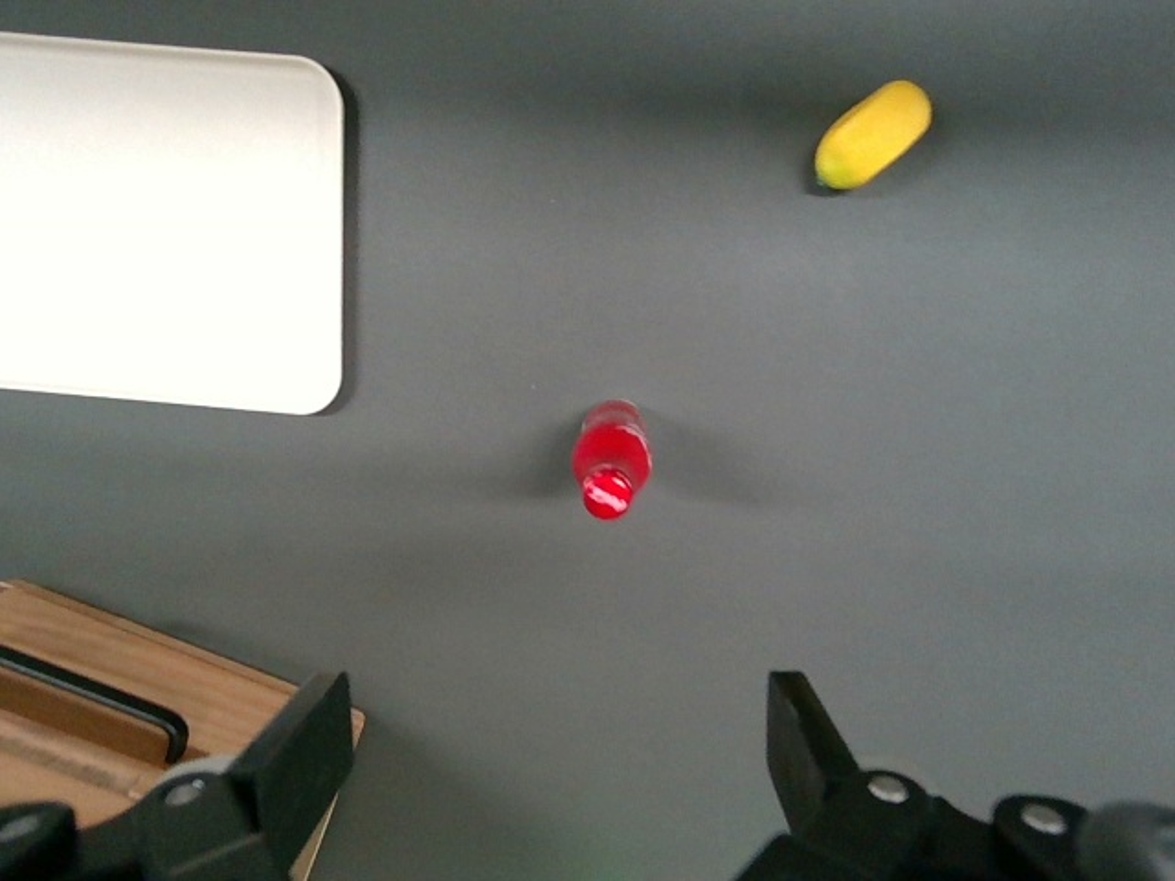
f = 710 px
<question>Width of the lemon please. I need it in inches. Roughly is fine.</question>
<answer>2in.</answer>
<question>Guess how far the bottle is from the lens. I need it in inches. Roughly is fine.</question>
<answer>17in.</answer>
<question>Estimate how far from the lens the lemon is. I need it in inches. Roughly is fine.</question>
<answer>19in.</answer>
